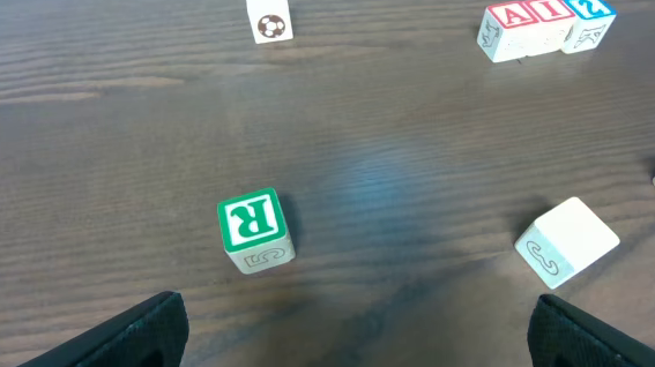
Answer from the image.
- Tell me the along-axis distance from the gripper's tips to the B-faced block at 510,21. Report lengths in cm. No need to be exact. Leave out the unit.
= 22
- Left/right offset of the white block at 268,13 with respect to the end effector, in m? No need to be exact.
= 0.07 left
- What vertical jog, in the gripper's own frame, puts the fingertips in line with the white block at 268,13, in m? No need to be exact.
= 0.06 up
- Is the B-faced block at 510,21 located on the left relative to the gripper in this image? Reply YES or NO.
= NO.
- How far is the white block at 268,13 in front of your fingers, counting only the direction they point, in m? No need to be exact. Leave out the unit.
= 0.24
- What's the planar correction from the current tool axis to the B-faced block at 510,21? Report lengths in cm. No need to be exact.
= 11 right; 6 up
